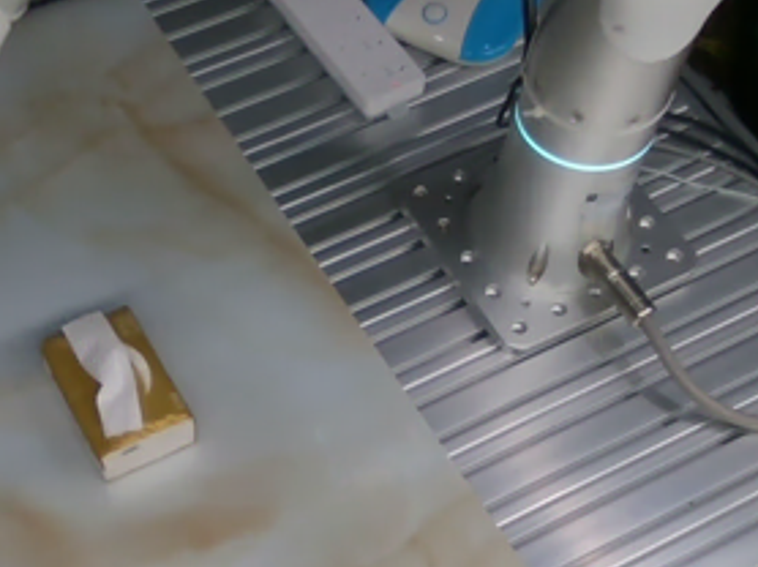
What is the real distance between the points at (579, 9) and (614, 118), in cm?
10.5
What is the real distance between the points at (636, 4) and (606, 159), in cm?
18.0
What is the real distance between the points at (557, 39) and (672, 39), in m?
0.09
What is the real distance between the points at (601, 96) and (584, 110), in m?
0.02
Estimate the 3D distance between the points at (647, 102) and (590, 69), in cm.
6.6
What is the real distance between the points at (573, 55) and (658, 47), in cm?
6.4
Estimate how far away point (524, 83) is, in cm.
106.4
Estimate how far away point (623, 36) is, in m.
0.95
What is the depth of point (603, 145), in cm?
105.5
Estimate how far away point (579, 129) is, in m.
1.04
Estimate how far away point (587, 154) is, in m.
1.06
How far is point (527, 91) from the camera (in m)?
1.06
